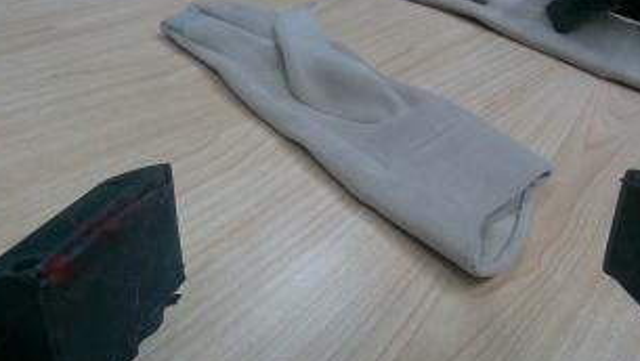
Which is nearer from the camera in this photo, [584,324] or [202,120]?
[584,324]

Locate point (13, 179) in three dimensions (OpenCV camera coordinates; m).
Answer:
(-0.118, -0.001, 0.183)

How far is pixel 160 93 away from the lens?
0.236 meters

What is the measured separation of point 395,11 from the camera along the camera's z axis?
347 mm

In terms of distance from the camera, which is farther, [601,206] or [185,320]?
[601,206]

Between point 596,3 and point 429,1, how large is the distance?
0.123m

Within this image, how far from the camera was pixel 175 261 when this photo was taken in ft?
0.297

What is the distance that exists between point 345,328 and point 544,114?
0.596ft

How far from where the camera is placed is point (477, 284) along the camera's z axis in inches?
6.28

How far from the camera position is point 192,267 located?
0.157 metres

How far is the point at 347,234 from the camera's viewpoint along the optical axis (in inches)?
6.81

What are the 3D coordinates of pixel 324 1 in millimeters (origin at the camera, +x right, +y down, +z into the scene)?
(4, -140, 352)

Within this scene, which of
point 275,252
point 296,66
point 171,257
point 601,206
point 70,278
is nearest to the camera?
point 70,278

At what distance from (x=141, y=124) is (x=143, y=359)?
0.117 meters

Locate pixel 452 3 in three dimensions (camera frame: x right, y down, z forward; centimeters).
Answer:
(10.6, -14.1, 35.1)

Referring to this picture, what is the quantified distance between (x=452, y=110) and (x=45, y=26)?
0.248 m

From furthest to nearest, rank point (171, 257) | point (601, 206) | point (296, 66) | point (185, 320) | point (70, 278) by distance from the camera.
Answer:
point (296, 66)
point (601, 206)
point (185, 320)
point (171, 257)
point (70, 278)

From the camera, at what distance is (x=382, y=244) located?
0.171m

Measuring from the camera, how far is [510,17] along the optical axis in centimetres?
33.1

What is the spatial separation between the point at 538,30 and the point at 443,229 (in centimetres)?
22.6

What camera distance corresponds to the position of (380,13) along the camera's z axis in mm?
342

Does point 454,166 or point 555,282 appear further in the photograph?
point 454,166

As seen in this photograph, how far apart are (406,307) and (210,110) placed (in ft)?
0.449
